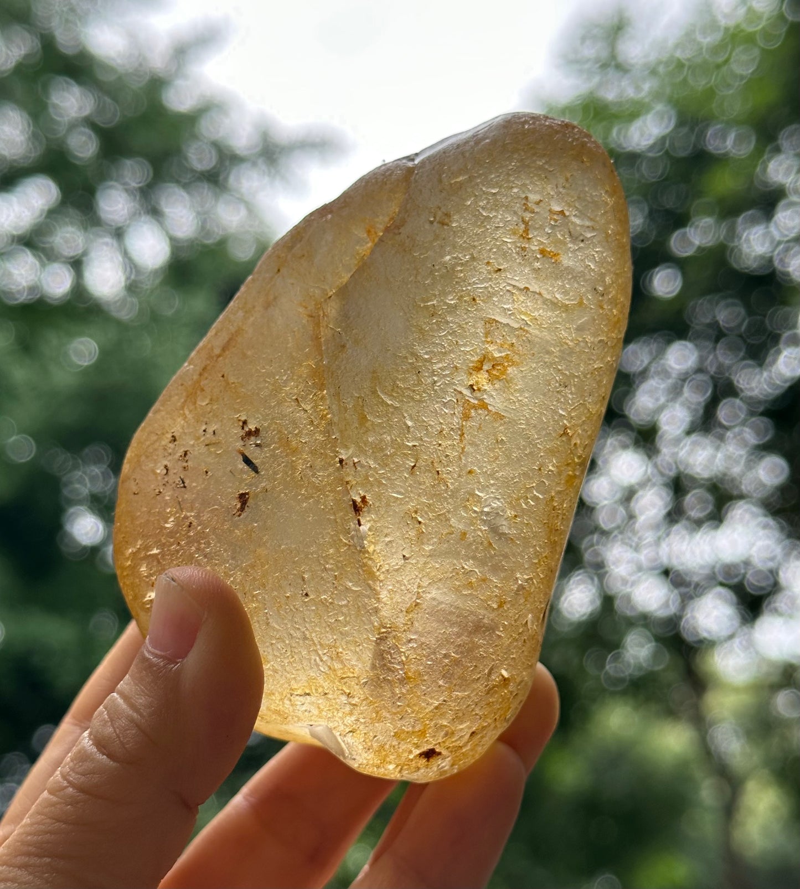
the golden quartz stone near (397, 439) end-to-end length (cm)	12
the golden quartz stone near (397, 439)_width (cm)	7
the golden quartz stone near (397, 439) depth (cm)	22
